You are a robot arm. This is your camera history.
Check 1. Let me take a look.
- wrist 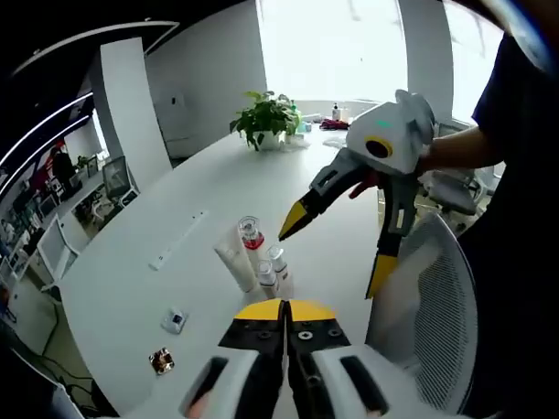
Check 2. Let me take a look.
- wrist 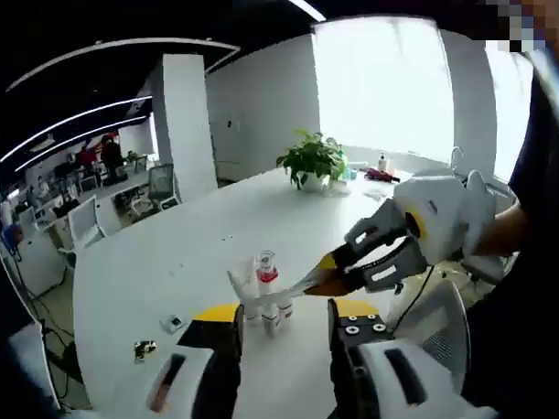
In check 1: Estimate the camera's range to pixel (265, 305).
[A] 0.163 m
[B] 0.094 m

B

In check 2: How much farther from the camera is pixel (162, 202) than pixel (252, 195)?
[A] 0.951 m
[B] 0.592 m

B

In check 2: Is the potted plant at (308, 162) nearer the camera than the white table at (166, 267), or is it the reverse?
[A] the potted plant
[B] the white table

B

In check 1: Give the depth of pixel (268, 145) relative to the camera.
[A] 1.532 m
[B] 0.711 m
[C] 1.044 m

C

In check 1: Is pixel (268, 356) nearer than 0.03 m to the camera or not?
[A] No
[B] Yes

A

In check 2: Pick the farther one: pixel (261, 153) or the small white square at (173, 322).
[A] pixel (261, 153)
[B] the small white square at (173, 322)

A

